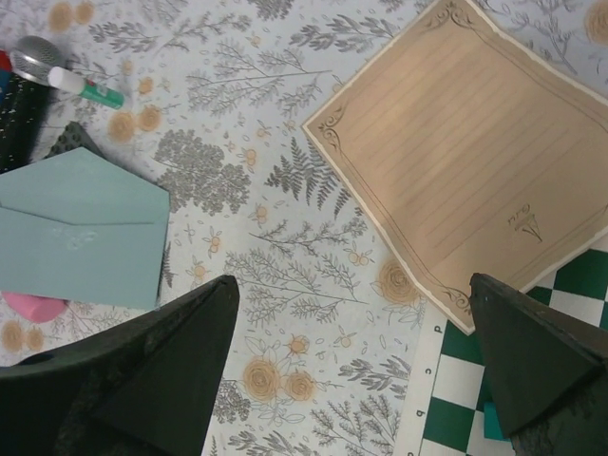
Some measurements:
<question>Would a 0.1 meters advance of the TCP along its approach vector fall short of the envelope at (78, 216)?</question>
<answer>Yes</answer>
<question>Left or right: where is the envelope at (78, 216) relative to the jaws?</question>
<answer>left</answer>
